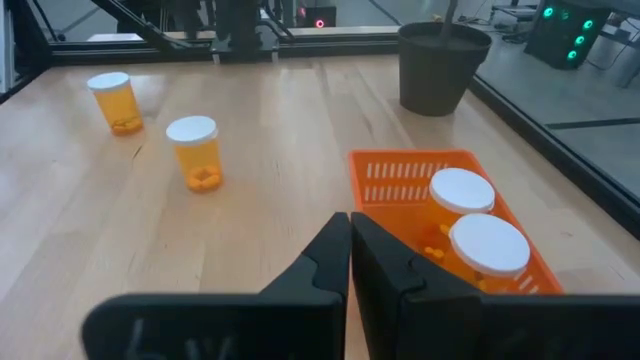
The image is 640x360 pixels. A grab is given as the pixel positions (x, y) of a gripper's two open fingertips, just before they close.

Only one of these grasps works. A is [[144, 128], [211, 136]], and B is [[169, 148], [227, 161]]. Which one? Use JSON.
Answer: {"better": "B", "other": "slips"}

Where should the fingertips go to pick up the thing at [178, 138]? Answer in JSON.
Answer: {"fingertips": [[163, 162], [231, 146]]}

